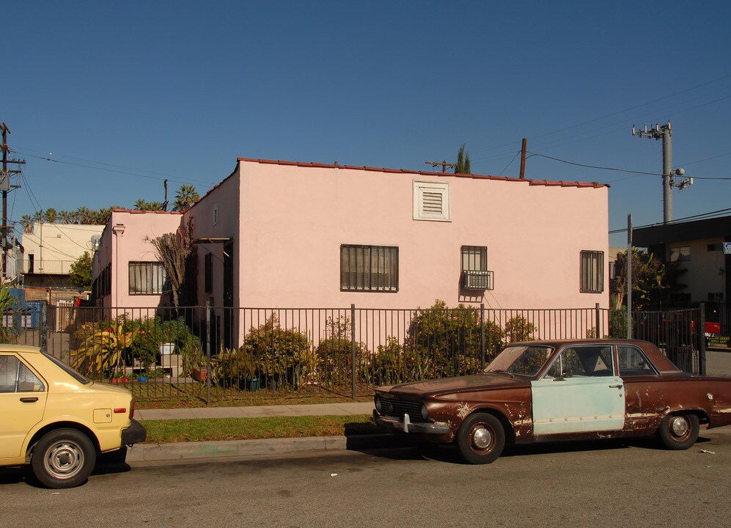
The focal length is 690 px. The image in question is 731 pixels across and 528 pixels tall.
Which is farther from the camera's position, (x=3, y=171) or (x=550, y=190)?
(x=3, y=171)

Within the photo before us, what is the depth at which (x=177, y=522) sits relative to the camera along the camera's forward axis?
602 centimetres

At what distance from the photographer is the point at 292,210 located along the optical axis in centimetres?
1548

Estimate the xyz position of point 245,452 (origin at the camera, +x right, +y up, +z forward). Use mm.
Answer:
(-1614, -2540, 9297)

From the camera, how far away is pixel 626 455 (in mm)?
9070

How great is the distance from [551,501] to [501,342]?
8936 millimetres

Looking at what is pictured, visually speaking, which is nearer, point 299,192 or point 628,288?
point 628,288

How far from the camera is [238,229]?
49.6 ft

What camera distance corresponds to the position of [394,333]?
16062 millimetres

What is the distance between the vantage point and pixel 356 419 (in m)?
11.0

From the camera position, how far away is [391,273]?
1630cm

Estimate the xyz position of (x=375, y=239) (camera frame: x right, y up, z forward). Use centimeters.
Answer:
(24, 58, 1619)

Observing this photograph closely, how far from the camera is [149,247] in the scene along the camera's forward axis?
880 inches

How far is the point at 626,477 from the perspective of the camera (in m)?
7.71

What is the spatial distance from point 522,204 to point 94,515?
13.6 metres

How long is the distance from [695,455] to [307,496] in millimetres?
5316

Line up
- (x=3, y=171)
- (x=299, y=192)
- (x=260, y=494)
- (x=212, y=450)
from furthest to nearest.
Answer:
(x=3, y=171) > (x=299, y=192) > (x=212, y=450) > (x=260, y=494)

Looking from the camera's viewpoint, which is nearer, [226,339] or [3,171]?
[226,339]

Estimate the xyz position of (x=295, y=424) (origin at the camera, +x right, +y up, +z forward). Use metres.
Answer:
(-1.06, -2.44, 10.49)

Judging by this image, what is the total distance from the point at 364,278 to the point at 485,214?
11.7 ft

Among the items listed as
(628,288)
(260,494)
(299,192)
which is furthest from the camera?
(299,192)

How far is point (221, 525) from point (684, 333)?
12.7 metres

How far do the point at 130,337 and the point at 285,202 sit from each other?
4.61m
